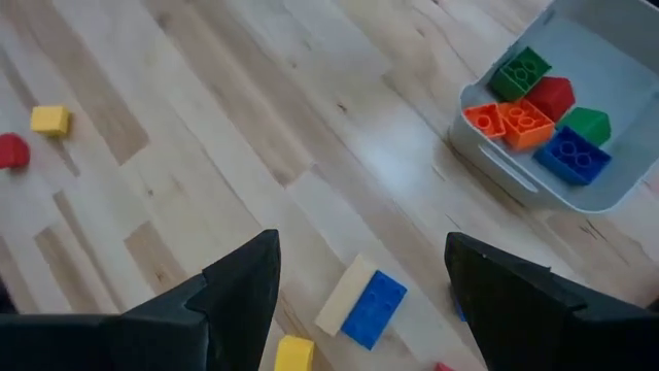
[request] In the camera view, does sliding the small blue block at [383, 294] away from the red block at [550, 96] mean moving it right or left?
1. right
2. left
[reply] 2. left
[request] Which side of the small blue block at [383, 294] is the red block at [550, 96] on, right or left?
1. left
2. right
[reply] 2. right
[request] A gripper heading camera-right to come level with the yellow block at [296, 346] halts here. Which error is this, overshot or stopped short?
1. stopped short
2. overshot
[reply] 2. overshot
[request] Trimming the image from the top edge downward, which of the small blue block at [383, 294] or the red block at [550, 96] stays visible longer?
1. the small blue block
2. the red block
[reply] 1. the small blue block
